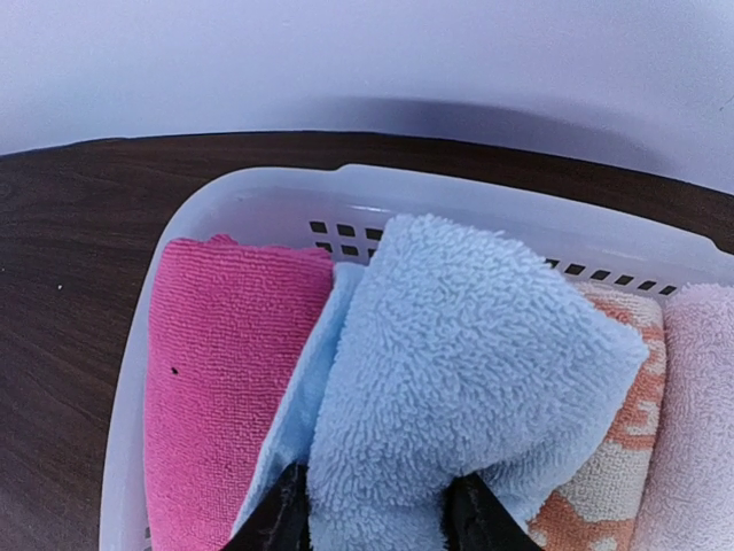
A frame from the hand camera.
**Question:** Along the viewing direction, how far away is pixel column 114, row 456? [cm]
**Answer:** about 10.8 cm

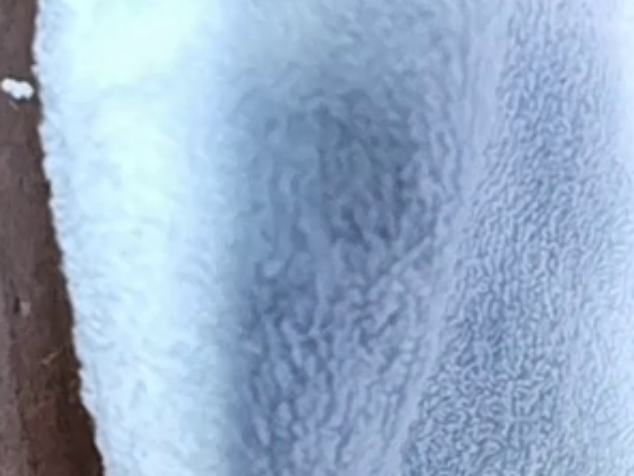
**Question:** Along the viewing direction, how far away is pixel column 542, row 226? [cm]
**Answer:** about 11.5 cm

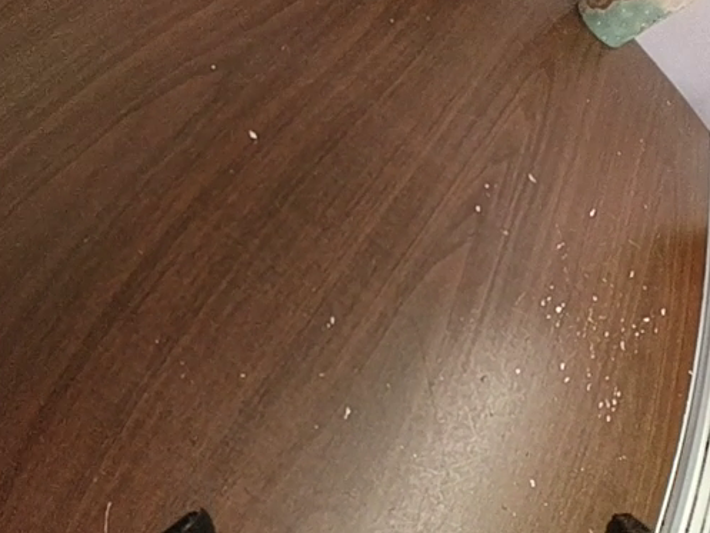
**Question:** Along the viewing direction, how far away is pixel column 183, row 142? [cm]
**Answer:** about 24.5 cm

